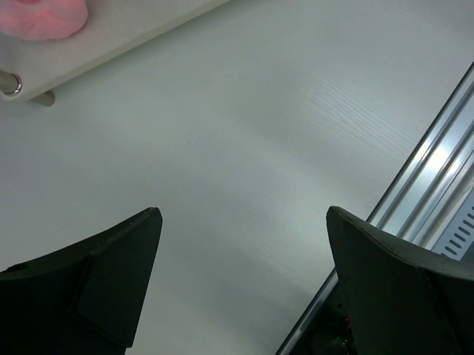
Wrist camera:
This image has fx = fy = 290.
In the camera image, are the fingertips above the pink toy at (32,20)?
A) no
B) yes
A) no
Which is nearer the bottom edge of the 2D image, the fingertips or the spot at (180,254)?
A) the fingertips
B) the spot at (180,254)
B) the spot at (180,254)
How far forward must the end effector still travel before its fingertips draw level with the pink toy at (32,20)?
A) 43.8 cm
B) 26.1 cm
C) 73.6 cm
B) 26.1 cm
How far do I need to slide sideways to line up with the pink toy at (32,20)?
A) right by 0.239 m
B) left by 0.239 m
B) left by 0.239 m
